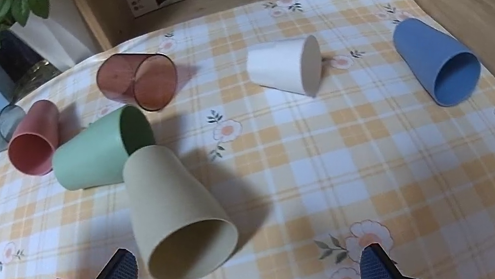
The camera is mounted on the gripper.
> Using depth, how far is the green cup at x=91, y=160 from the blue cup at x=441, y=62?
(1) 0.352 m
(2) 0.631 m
1
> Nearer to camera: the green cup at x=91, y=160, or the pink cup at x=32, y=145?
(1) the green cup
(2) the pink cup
1
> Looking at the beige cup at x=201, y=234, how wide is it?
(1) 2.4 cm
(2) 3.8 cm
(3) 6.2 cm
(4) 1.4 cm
3
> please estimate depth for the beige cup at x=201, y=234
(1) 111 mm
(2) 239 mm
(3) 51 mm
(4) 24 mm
2
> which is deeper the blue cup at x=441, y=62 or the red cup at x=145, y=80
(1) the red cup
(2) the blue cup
1
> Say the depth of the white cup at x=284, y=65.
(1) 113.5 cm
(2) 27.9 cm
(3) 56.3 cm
2
